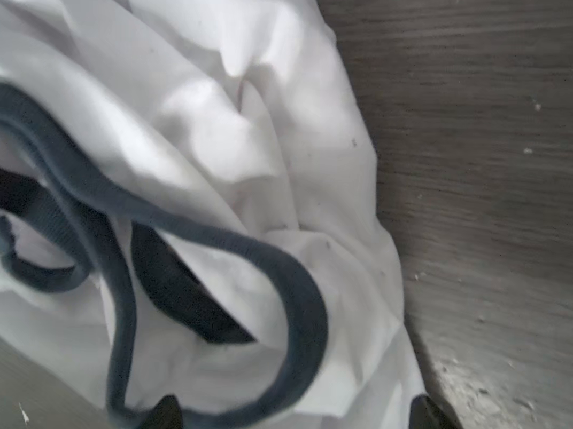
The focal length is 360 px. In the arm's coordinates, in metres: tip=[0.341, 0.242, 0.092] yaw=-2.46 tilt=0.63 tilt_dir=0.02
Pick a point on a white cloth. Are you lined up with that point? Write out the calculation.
White cloth: pixel (161, 34)
Going straight down, the gripper lands at: (382, 312)
Gap right in the image ≈ -0.063 m
Gap up in the image ≈ 0.104 m
Image right, in the arm's axes = (cos(yaw), sin(yaw)) = (cos(-2.46), sin(-2.46)) = (-0.777, -0.630)
Image up, in the arm's axes = (-sin(yaw), cos(yaw)) = (0.630, -0.777)
Move = gap right × image right + gap up × image up = -0.063 × (-0.777, -0.630) + 0.104 × (0.630, -0.777) = (0.114, -0.041) m
Target = tip + move = (0.341, 0.242) + (0.114, -0.041) = (0.455, 0.201) m
Distance to move = √(0.114² + (-0.041)²) = 0.121 m
Lined up (within 0.02 m)? 0.121 ≥ 0.02, so no
